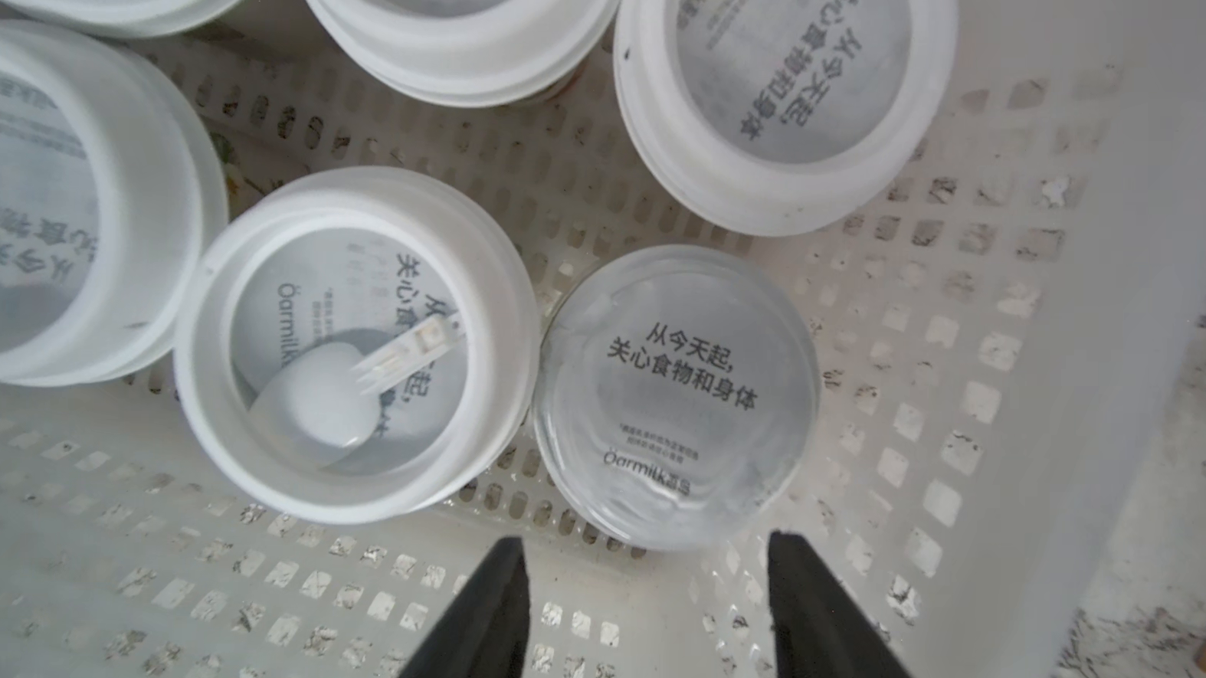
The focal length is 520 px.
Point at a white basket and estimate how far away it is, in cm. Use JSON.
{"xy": [114, 602], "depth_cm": 13.5}
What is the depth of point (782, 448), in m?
0.130
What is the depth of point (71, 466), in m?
0.161
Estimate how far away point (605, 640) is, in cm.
17.8
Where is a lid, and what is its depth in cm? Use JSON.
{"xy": [676, 391], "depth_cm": 13.0}
